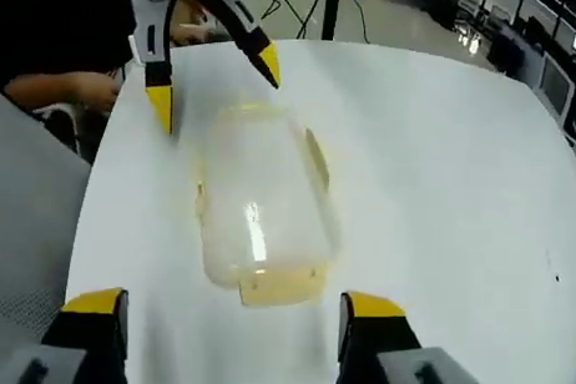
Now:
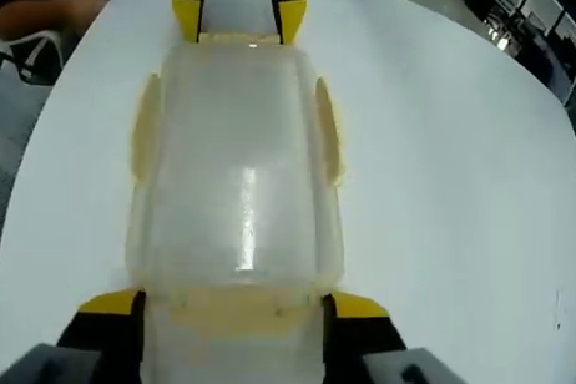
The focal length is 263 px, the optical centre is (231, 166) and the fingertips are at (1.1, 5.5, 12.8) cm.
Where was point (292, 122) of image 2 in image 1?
[294, 166]
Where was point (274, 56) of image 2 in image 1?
[263, 116]
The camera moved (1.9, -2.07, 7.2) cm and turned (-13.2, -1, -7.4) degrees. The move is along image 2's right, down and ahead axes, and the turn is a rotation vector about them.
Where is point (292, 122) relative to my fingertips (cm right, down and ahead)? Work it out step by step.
In image 1: (294, 166)
Lens distortion: too large to triangulate
Depth: about 15.5 cm
Right of the camera = (x - centre x) * depth / focal length = (292 - 231) * 15.5 / 263 = 3.6 cm
Down from the camera = (y - centre y) * depth / focal length = (122 - 166) * 15.5 / 263 = -2.6 cm
From the fingertips = (right, down, depth) - fingertips = (3.6, -2.6, 15.5) - (1.1, 5.5, 12.8) = (2.5, -8.1, 2.7) cm
Between the fingers? no
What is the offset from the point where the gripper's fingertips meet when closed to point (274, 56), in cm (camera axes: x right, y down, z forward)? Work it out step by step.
In image 1: (263, 116)
Lens distortion: small
Without the rotation = (263, 116) rotated by (13.2, 1, 7.4) degrees = (281, 54)
Parallax in x = 281 - 274 = 7 px, too small to triangulate
Depth: about 18.1 cm
Right of the camera: about 3.3 cm
Down from the camera: about -8.1 cm
From the fingertips = (right, down, depth) - fingertips = (3.3, -8.1, 18.1) - (1.1, 5.5, 12.8) = (2.2, -13.6, 5.3) cm
Between the fingers? no
